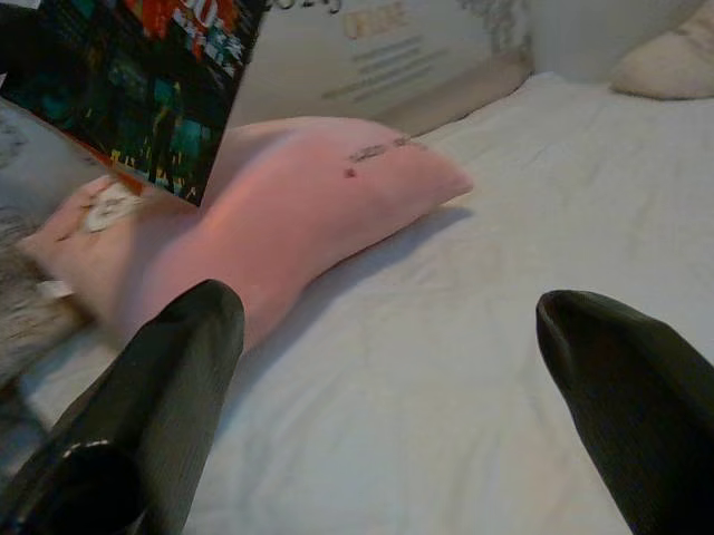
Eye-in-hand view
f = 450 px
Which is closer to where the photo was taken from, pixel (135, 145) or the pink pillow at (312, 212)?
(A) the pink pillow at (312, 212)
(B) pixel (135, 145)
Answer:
(B)
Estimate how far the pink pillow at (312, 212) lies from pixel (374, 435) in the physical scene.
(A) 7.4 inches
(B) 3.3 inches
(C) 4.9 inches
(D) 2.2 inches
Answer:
(A)
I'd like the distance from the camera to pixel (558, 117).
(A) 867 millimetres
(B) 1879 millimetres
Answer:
(A)
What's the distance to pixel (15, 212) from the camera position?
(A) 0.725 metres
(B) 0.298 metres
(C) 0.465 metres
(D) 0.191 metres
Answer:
(C)
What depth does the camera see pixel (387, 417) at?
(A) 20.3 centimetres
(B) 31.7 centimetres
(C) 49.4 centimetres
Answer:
(B)
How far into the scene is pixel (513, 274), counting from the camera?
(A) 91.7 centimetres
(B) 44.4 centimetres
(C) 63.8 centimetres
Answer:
(B)
